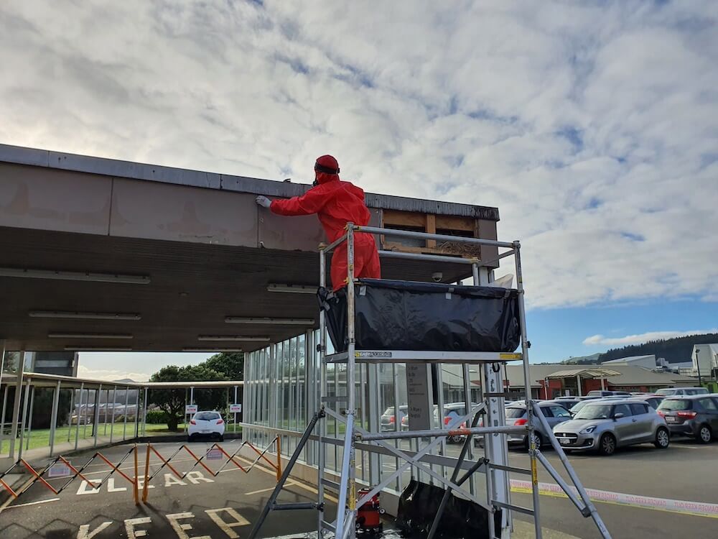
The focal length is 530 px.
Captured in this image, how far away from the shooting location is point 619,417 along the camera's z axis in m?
15.2

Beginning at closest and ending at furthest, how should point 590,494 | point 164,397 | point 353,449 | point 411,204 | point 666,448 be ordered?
point 353,449 < point 411,204 < point 590,494 < point 666,448 < point 164,397

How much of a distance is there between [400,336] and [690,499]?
7.73 meters

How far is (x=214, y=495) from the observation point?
10516 millimetres

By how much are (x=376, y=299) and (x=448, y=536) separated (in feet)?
8.86

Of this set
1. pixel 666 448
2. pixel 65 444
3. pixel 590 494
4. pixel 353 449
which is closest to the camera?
pixel 353 449

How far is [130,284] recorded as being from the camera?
7.47m

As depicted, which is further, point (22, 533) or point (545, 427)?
point (22, 533)

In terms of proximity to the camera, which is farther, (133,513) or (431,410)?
(133,513)

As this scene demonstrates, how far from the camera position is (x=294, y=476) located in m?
12.6

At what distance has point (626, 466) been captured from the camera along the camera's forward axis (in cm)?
1249

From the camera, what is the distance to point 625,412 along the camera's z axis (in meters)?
15.4

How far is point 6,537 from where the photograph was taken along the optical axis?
757 cm

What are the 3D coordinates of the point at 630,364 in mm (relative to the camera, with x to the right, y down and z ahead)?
(33027, 11592, 64250)

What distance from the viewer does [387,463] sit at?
8539 millimetres

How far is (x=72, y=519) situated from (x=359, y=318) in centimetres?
740

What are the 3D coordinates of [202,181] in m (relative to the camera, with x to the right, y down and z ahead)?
(-1.60, -0.90, 5.39)

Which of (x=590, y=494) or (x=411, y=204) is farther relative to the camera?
(x=590, y=494)

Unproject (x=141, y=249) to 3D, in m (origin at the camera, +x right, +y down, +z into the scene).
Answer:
(-2.33, -0.21, 5.65)

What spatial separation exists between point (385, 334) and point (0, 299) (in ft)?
24.0

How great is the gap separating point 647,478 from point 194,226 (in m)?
10.6

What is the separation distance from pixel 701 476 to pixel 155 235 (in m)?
11.8

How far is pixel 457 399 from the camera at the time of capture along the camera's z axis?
757cm
